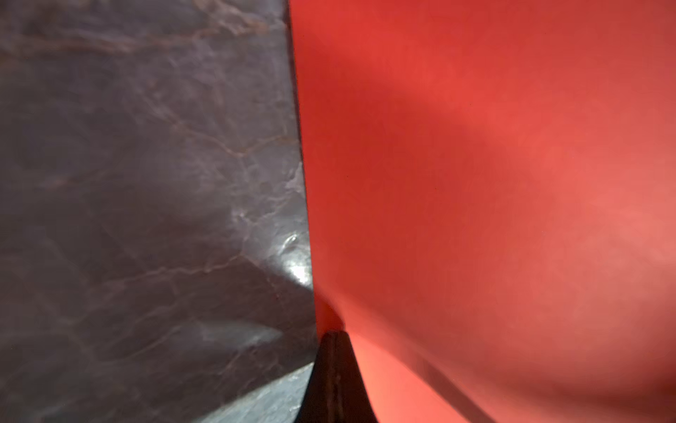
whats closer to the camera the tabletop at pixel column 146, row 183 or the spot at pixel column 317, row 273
The nearer one is the tabletop at pixel column 146, row 183.
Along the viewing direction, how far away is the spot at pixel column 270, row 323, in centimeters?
Close to 8.1 centimeters.
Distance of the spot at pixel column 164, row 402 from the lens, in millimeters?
Depth: 71 millimeters.
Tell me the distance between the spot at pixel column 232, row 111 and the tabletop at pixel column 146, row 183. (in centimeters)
About 2.5 centimeters.
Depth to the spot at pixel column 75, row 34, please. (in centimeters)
The spot at pixel column 75, row 34 sits about 4.4 centimeters away.
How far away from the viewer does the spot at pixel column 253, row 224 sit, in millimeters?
Around 69 millimeters.
